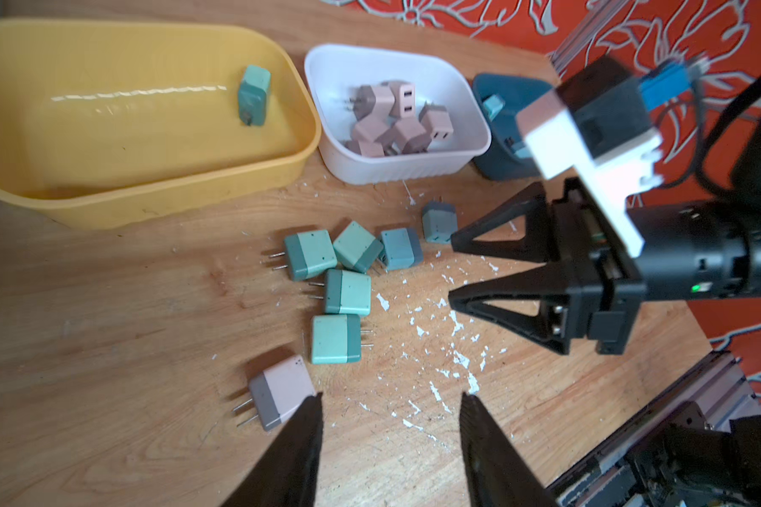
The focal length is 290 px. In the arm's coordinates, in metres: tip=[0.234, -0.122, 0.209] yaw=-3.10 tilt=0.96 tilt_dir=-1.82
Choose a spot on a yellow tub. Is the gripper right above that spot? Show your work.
Yellow tub: pixel (113, 138)
Spot straight below the gripper: (306, 396)
Gap right in the picture ≈ -0.207 m
Gap up in the picture ≈ 0.209 m
Picture right, in the arm's axes = (cos(yaw), sin(yaw)) = (cos(-3.10), sin(-3.10)) = (-0.999, -0.042)
Picture up, in the arm's axes = (-sin(yaw), cos(yaw)) = (0.042, -0.999)
Move = gap right × picture right + gap up × picture up = -0.207 × (-0.999, -0.042) + 0.209 × (0.042, -0.999) = (0.216, -0.200) m
New position = tip + move = (0.234, -0.122) + (0.216, -0.200) = (0.450, -0.322) m
Distance to move = √(0.216² + (-0.200)²) = 0.294 m
Lined up (within 0.02 m)? 0.294 ≥ 0.02, so no
